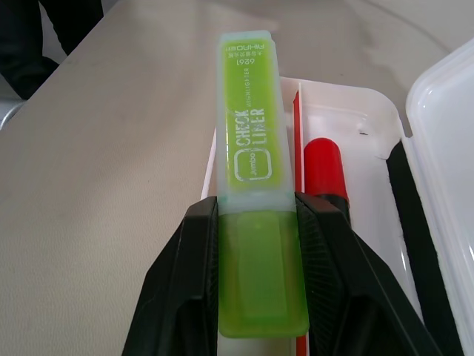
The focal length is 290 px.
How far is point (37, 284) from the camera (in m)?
0.121
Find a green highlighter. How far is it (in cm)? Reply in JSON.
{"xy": [262, 300], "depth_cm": 8.0}
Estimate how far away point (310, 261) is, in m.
0.076
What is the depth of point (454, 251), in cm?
11.9
